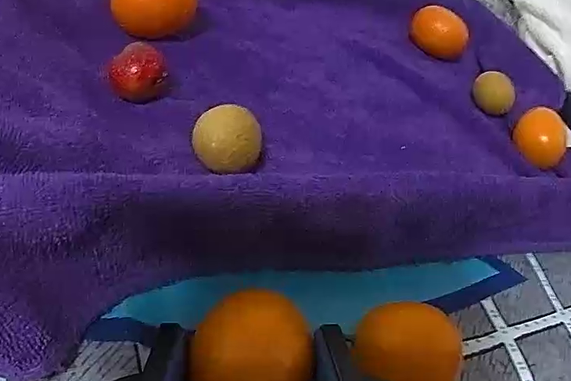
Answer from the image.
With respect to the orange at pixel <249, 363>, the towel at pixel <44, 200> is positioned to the left in the frame.
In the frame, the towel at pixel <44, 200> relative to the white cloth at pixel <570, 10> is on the left.
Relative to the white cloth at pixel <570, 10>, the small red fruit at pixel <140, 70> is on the left in the image.
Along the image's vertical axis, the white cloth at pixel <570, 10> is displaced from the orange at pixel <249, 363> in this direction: up.
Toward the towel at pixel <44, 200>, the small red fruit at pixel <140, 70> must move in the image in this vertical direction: down.
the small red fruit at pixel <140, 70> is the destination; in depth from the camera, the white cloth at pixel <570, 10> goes closer
